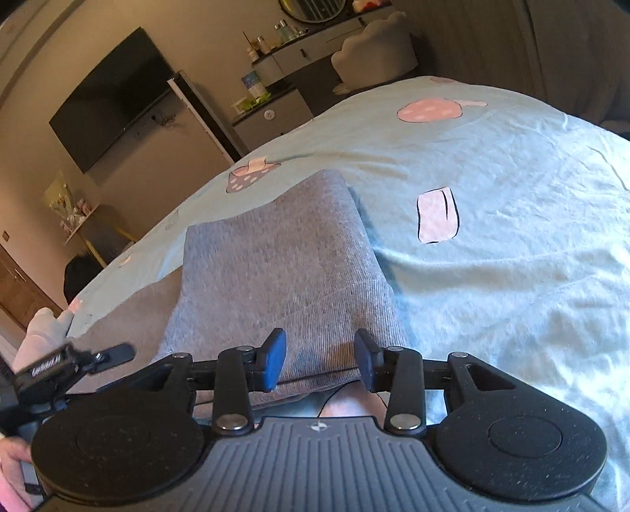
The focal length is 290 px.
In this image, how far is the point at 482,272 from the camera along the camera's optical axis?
17.5cm

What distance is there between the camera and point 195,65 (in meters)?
1.38

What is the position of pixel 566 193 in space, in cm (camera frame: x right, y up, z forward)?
(21.2, 6.3, 17.9)

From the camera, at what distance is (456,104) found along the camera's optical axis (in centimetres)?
38.6

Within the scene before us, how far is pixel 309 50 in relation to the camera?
1.21 m

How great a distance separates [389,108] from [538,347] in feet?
1.66

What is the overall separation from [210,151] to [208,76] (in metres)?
0.52

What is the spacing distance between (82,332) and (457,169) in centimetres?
86.4

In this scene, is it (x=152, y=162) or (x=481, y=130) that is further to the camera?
(x=152, y=162)

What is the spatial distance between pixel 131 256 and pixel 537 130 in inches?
35.42

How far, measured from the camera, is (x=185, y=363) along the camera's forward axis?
0.269ft

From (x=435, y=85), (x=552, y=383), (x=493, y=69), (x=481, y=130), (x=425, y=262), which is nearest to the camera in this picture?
(x=552, y=383)

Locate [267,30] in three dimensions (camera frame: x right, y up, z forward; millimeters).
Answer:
(-318, 1448, 1335)

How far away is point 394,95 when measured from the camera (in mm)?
536

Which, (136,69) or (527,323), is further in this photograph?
(136,69)

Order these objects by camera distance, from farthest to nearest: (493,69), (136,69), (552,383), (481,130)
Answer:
(136,69) > (493,69) > (481,130) > (552,383)

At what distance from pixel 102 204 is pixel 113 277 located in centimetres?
163.1

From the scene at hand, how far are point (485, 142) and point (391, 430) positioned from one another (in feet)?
1.12

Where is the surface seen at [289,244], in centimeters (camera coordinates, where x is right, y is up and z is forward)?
(-2.4, 1.9, 24.1)

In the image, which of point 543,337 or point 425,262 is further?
point 425,262

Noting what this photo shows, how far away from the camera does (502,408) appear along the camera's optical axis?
0.178 ft

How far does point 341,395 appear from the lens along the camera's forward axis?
0.16m

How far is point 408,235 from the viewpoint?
24.9cm
